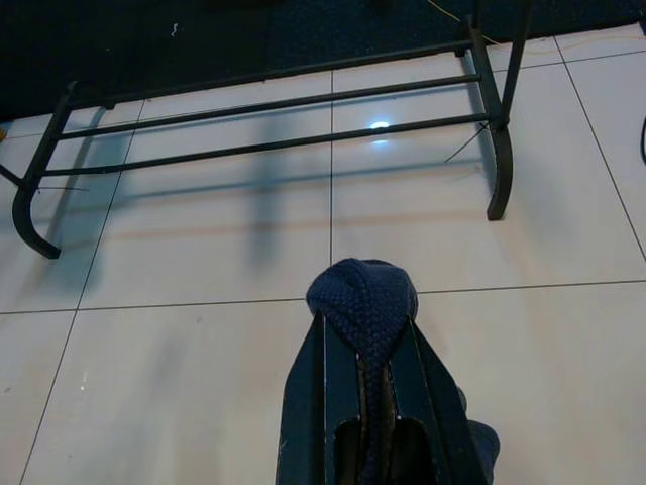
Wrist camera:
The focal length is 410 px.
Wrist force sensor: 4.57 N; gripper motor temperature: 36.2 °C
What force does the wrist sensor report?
4.57 N

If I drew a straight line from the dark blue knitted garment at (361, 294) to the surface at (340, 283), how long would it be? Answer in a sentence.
The direct distance between the dark blue knitted garment at (361, 294) and the surface at (340, 283) works out to 0.7 centimetres.

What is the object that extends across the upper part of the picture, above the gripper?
It is a dark metal rack or frame with horizontal bars and curved feet.

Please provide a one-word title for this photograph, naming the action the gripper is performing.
Grasping

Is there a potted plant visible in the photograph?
No, there is not.

